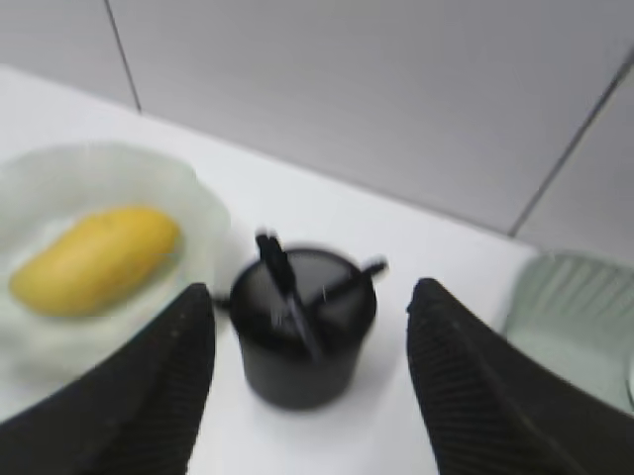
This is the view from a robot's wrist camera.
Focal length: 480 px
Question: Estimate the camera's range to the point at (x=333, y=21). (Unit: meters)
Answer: 0.370 meters

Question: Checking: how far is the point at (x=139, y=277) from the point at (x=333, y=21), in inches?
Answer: 9.7 inches

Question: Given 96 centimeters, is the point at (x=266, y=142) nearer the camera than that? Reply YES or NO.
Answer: YES

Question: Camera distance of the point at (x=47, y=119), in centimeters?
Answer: 54.1 centimeters

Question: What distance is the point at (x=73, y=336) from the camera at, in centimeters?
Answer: 34.7 centimeters

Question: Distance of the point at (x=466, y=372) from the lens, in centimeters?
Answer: 8.5 centimeters

